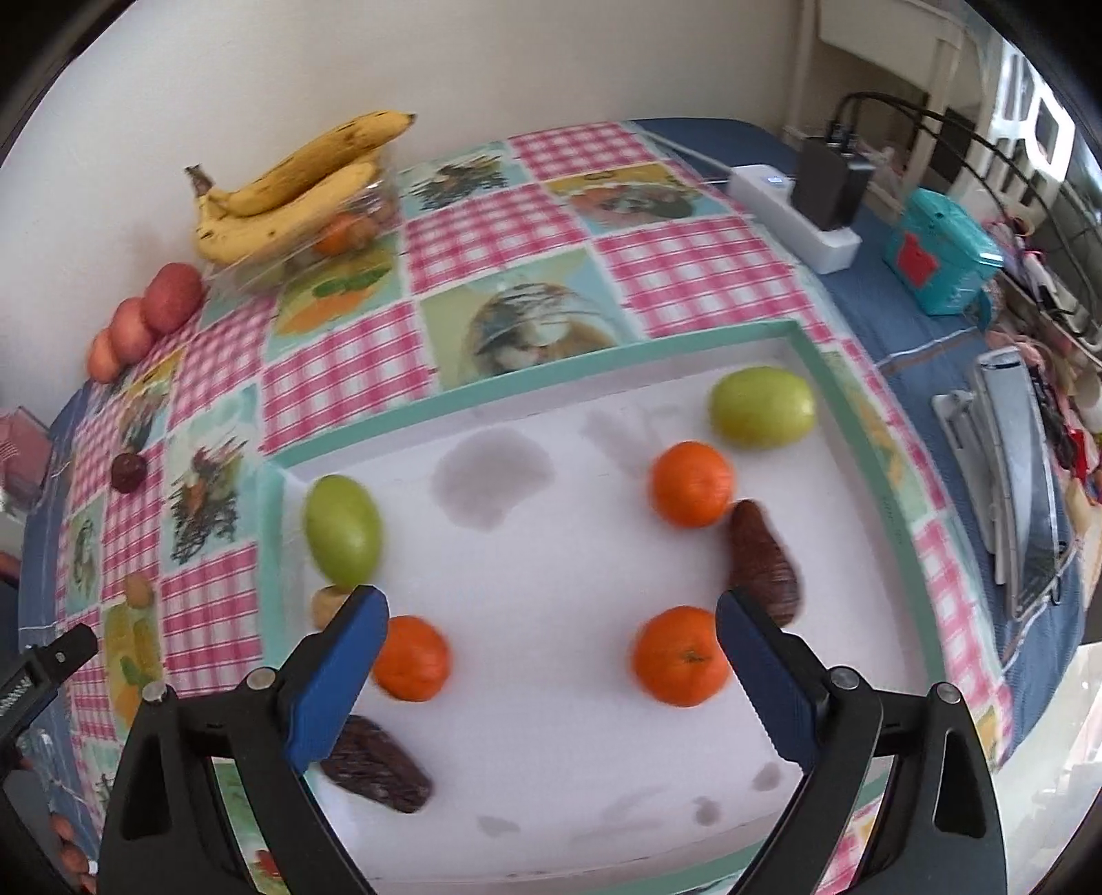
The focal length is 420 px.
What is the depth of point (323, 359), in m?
0.24
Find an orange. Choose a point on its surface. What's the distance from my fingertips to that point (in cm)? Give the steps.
Where the fingertips would meet: at (552, 589), depth: about 12.9 cm
Orange: at (690, 476), depth: about 15.9 cm
Ahead = object depth - fingertip depth = 15.9 - 12.9 = 3.0 cm
Right of the fingertips: about 5.4 cm
Down from the fingertips: about -3.5 cm
Distance = sqrt(ahead^2 + right^2 + down^2) = sqrt(3.0^2 + 5.4^2 + (-3.5)^2) = 7.1 cm
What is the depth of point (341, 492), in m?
0.17
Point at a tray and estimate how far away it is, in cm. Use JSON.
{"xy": [525, 539], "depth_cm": 18.7}
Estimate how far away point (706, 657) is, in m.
0.13
